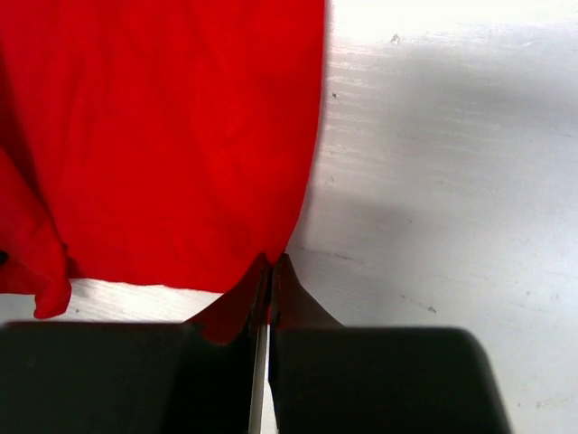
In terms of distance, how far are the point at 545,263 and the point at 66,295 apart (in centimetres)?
23.1

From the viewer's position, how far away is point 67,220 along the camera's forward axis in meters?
0.177

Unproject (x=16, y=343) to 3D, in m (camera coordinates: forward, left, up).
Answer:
(0.033, 0.025, -0.011)

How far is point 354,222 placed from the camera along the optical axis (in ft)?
0.450

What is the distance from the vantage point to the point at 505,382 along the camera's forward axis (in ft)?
0.496

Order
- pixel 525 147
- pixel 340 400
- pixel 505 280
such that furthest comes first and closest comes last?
pixel 505 280, pixel 525 147, pixel 340 400

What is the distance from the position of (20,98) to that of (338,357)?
0.186 meters

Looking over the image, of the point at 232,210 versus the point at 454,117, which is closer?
the point at 454,117

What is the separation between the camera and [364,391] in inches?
1.18

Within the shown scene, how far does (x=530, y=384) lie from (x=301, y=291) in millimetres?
120

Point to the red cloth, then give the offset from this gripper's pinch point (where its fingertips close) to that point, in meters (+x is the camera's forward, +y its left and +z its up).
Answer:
(172, 136), offset (-0.006, 0.041, 0.052)

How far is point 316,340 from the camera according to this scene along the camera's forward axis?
33mm

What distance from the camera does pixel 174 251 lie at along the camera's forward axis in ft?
0.556

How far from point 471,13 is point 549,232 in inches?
2.96

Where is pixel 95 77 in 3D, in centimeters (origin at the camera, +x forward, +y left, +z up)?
(14.1, 7.8, 5.8)

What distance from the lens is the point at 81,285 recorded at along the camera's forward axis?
20.4cm

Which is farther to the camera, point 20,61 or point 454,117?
point 20,61

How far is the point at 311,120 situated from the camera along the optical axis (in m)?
0.123
